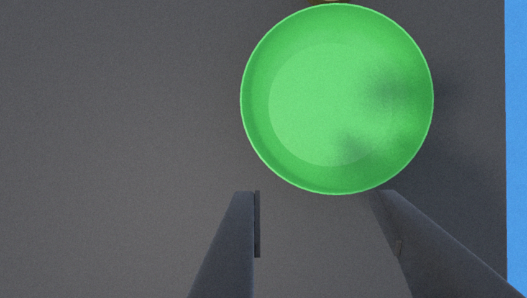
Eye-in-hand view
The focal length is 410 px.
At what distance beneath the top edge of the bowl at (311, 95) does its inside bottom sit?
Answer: 37 millimeters
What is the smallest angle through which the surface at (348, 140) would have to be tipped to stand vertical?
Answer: 90°
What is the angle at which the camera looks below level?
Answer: 87°
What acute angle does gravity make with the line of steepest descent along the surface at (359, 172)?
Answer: 43°
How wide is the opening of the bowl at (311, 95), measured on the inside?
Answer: 145 millimeters
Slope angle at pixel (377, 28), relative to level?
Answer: 68°
